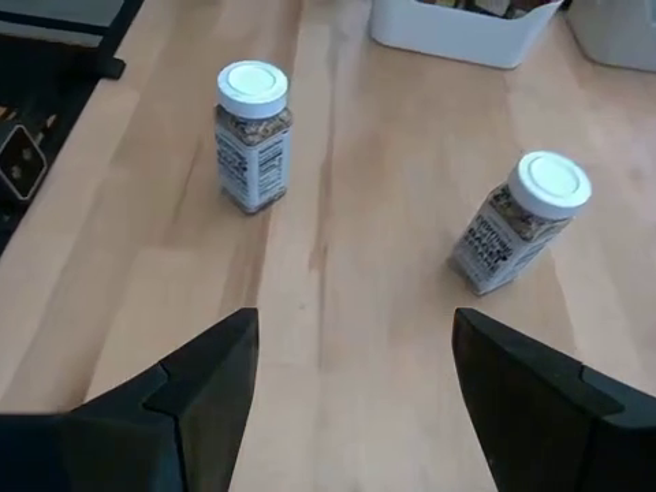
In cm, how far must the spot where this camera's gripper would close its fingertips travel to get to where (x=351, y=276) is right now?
22.6

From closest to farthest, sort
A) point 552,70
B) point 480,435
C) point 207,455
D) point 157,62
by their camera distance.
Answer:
point 207,455 < point 480,435 < point 157,62 < point 552,70

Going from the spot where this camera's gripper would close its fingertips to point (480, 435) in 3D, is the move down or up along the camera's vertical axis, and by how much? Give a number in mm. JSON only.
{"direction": "down", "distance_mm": 20}

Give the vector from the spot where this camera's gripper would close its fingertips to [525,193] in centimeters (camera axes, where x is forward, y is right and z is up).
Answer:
(15.5, 11.0, 5.0)

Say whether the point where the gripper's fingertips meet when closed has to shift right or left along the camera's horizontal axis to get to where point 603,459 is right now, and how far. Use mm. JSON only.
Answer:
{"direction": "right", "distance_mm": 30}

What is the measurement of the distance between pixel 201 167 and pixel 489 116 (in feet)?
0.98

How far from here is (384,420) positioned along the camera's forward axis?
27.9 centimetres

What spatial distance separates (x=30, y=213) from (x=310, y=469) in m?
0.28

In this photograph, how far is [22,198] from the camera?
0.32 m

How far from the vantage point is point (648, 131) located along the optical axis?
487 millimetres

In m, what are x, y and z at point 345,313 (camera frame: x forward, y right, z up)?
(0.317, 0.012, -0.048)

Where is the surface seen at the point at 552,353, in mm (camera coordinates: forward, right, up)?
(80, 40, -19)

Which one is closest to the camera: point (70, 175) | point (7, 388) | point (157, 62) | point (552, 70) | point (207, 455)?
point (207, 455)

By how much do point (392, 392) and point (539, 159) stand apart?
17.3 cm

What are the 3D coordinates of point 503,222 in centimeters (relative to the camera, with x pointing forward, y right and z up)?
(28.7, 11.2, 1.5)

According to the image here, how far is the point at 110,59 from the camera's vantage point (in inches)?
16.87

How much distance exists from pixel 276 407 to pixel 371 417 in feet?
0.20

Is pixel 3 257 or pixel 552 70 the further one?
pixel 552 70

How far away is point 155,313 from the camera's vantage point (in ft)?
0.97

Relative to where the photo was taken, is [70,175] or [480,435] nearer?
[480,435]

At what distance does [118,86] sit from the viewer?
0.42 m

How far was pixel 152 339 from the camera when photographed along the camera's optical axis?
0.29 meters

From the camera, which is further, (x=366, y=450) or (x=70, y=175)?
(x=70, y=175)

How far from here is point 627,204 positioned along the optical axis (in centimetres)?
42.0

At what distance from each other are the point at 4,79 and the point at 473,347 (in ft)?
6.70

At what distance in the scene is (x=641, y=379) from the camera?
32.0 centimetres

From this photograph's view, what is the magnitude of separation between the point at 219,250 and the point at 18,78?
69.91 inches
